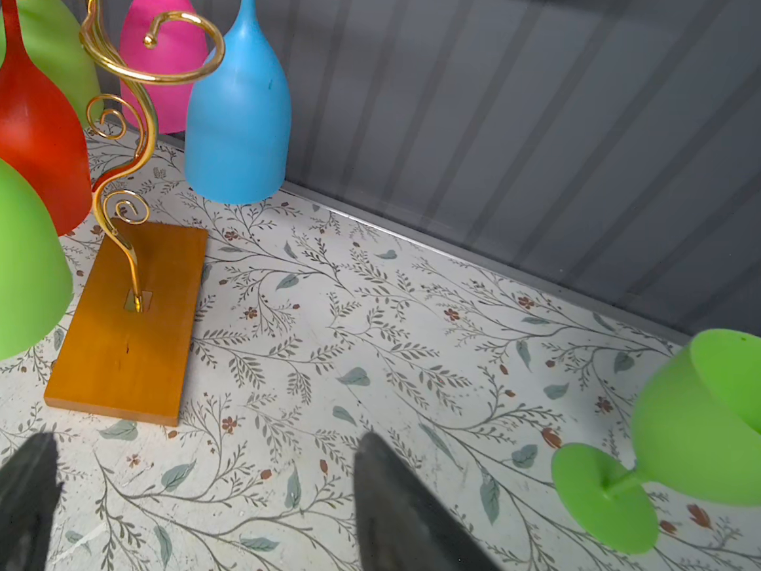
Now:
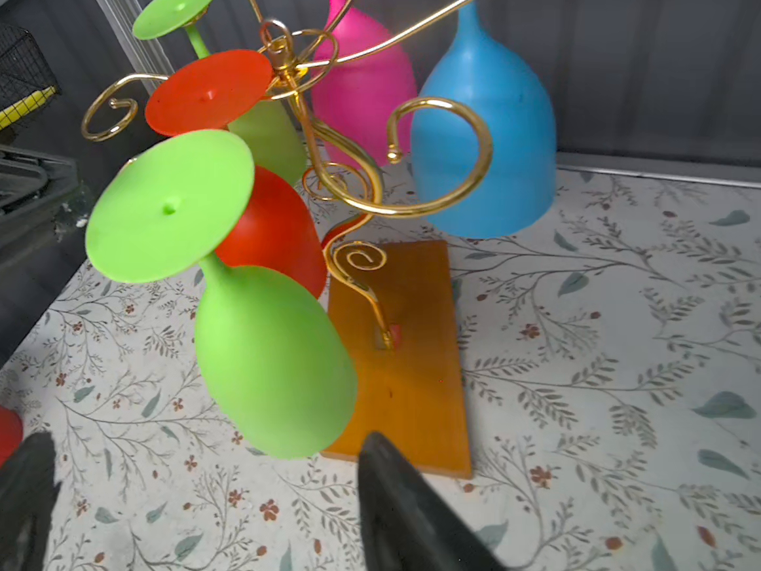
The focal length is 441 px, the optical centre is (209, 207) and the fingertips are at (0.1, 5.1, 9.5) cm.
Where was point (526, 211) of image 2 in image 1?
[258, 186]
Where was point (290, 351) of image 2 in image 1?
out of view
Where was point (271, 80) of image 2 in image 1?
out of view
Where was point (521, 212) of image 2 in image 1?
[255, 185]
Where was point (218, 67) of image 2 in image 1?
out of view
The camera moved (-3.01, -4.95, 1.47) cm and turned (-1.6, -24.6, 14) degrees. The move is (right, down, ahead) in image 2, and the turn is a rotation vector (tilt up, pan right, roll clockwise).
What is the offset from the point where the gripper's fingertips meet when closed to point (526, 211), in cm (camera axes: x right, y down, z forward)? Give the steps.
Same point in image 1: (258, 186)
Lens distortion: small
With the camera's turn undone = (258, 186) rotated by (1.6, 24.6, -14) degrees = (462, 131)
Disparity in y = 131 - 211 = -80 px
Pixels from centre = 131 - 207 = -76 px
Depth = (focal length · move down - pixels from centre · move ahead) / disparity = (441 · (-4.95) - (-76) · 1.47) / (-80) = (-2182.95 - (-111.72)) / (-80) = -2071.23 / (-80) = 25.9 cm
Right of the camera = (x - centre x) · depth / focal length = (526 - 209) · 25.9 / 441 = 18.6 cm
Down from the camera = (y - centre y) · depth / focal length = (211 - 207) · 25.9 / 441 = 0.2 cm
Offset = (right, down, depth) - fingertips = (18.6, 0.2, 25.9) - (0.1, 5.1, 9.5) = (18.5, -4.9, 16.4) cm
Between the fingers? no
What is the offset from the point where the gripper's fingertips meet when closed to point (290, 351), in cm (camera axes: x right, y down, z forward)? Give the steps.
Same point in image 1: out of view, so can't triangulate
Depth by eye ≈ 20.9 cm
Right of the camera ≈ 3.9 cm
Down from the camera ≈ 6.4 cm
Offset = (right, down, depth) - fingertips = (3.9, 6.4, 20.9) - (0.1, 5.1, 9.5) = (3.8, 1.3, 11.4) cm
Between the fingers? no
